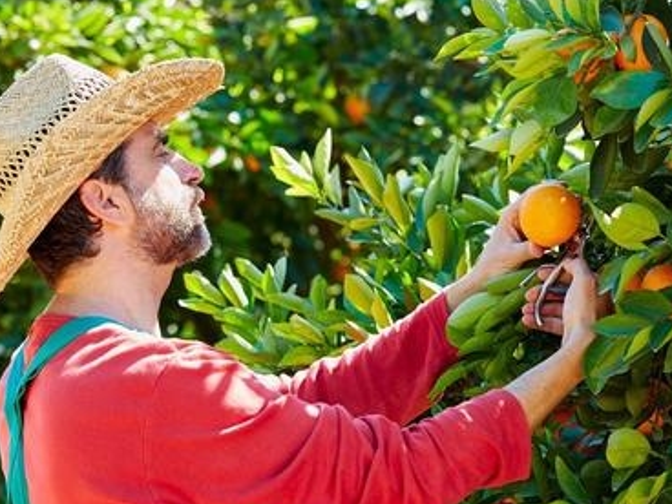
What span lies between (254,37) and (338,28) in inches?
9.3

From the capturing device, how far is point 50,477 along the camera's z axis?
2113mm

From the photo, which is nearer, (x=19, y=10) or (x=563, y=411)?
(x=563, y=411)

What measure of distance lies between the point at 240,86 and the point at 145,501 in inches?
84.0

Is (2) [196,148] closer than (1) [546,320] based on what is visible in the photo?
No

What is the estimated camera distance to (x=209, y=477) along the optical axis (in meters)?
2.02

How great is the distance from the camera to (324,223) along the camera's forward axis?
4493 mm

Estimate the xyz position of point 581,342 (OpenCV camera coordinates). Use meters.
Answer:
(0.25, 0.09, 2.02)

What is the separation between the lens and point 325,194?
2688 mm

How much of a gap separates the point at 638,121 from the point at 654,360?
0.97 feet

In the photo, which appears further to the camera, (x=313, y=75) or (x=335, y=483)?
(x=313, y=75)

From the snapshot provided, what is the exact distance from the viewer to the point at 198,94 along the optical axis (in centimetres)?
240

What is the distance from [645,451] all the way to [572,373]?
11 cm

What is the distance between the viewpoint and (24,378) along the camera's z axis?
2188 mm

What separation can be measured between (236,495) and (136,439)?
120 mm

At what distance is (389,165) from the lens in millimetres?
4234

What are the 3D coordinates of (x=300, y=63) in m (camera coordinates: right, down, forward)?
(-0.08, -0.41, 4.29)

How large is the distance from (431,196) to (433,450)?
58 centimetres

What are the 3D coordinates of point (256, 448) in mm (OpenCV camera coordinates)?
(-80, 199, 2017)

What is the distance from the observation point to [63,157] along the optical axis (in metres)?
2.25

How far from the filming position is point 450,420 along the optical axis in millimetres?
2034
